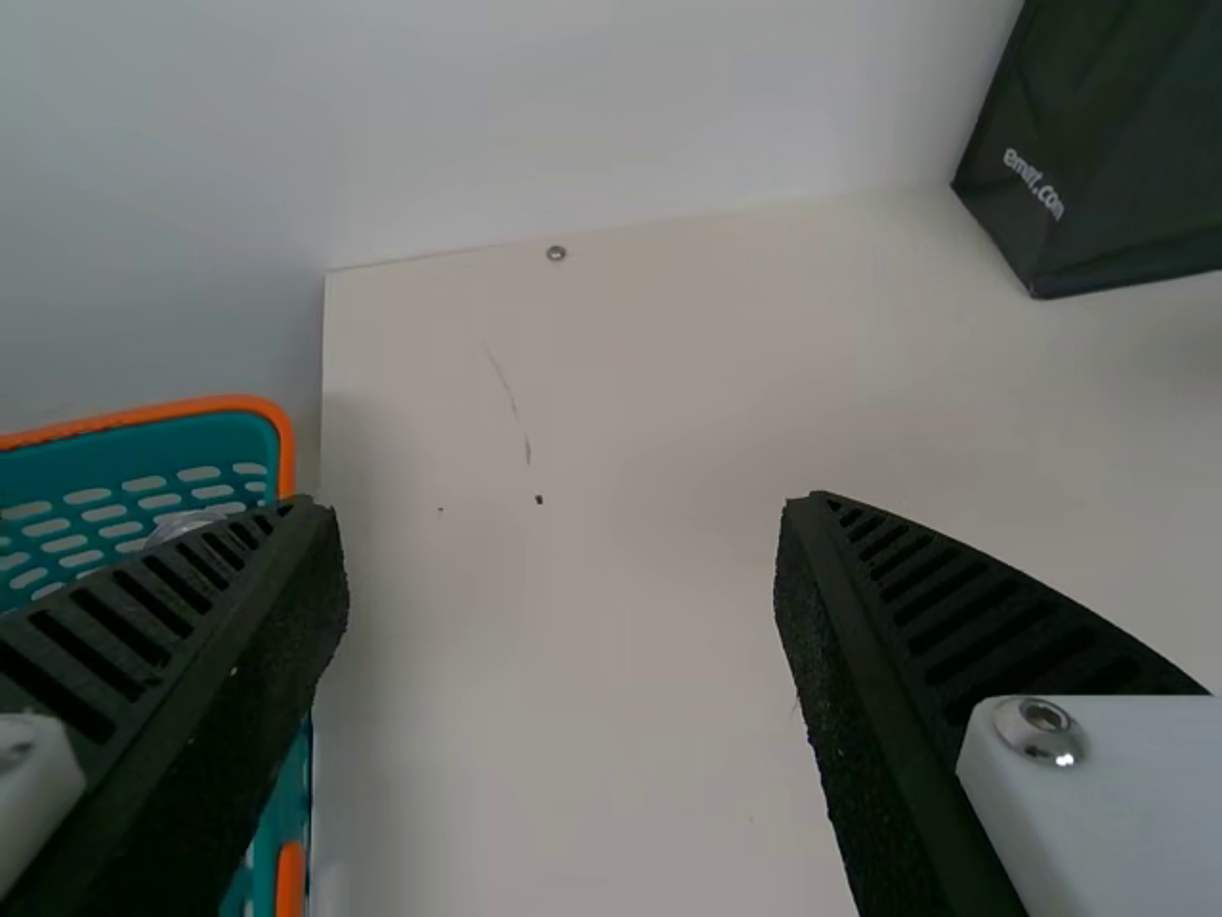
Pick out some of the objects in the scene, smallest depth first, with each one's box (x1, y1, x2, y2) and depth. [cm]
- black bag: [953, 0, 1222, 298]; 44.1 cm
- teal plastic basket: [0, 409, 311, 917]; 45.8 cm

